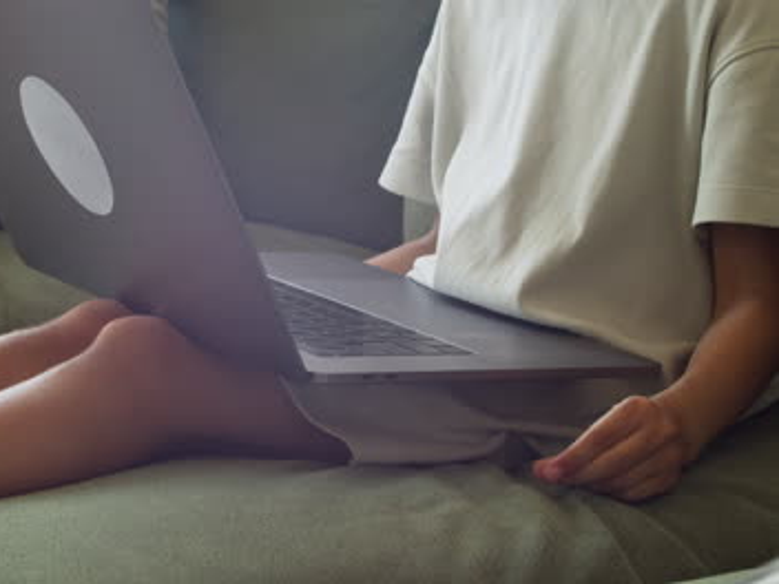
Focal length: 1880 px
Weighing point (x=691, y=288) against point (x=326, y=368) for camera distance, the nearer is point (x=326, y=368).
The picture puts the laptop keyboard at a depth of 42.1 inches.
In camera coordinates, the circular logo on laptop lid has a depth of 40.2 inches.
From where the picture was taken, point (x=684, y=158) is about 43.4 inches away.
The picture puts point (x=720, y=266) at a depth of 42.6 inches.
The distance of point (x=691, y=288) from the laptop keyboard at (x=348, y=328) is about 8.3 inches.
